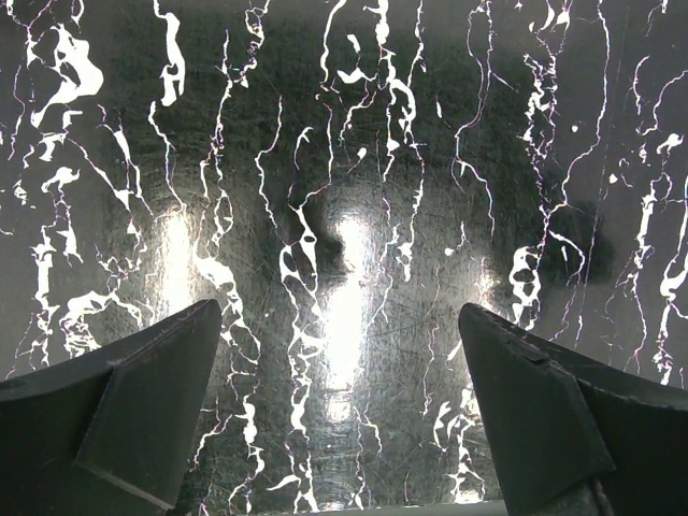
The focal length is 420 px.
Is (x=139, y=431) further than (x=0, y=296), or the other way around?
(x=0, y=296)

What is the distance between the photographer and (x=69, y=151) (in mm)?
244

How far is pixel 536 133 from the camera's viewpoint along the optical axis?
11.43 inches

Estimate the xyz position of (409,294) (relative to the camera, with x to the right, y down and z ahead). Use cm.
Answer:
(4.4, 2.2, 29.1)

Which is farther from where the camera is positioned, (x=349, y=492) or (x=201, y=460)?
(x=349, y=492)

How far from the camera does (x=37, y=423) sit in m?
0.063

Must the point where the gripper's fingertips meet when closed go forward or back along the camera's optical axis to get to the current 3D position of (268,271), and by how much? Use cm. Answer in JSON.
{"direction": "forward", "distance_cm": 12.4}

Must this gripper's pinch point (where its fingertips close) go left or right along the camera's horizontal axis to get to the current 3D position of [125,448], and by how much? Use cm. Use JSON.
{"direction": "left", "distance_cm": 4.5}

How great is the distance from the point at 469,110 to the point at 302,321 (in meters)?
0.181

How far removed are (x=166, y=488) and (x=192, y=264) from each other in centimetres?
17.5

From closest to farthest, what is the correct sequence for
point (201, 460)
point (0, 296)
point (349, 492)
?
point (0, 296)
point (201, 460)
point (349, 492)

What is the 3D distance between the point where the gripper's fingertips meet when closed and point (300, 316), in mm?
136

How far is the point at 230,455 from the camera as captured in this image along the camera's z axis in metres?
0.287

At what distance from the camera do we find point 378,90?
269 millimetres

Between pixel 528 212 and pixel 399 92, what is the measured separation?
0.124 m

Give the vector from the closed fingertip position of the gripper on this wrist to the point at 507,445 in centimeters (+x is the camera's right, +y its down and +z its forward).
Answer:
(4.4, 2.9, -4.1)

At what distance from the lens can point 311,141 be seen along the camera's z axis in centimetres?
26.6

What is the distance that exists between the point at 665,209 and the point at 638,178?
3.5 centimetres

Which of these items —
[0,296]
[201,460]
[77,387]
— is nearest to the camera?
[77,387]

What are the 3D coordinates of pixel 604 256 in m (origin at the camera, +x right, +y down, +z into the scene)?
(0.195, -0.004, 0.313)

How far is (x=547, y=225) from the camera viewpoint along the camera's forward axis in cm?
30.1

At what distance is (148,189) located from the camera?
0.835 ft

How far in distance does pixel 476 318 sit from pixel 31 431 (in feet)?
0.382

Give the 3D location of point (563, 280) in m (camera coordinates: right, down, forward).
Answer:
(0.162, 0.013, 0.310)

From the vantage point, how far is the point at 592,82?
292 millimetres

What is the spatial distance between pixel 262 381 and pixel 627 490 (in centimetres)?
24.4

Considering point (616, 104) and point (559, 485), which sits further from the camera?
point (616, 104)
